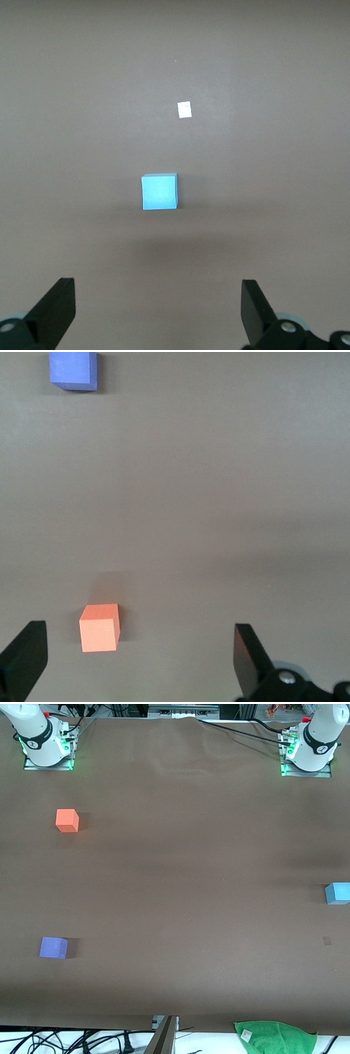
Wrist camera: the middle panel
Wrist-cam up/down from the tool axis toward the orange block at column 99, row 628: Down
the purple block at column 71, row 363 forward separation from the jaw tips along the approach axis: 34.2 centimetres
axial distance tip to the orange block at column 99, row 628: 37.8 centimetres
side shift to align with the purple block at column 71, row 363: 12.5 centimetres to the left
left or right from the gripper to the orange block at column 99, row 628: Left
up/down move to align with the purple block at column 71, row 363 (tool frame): 24.5 centimetres up
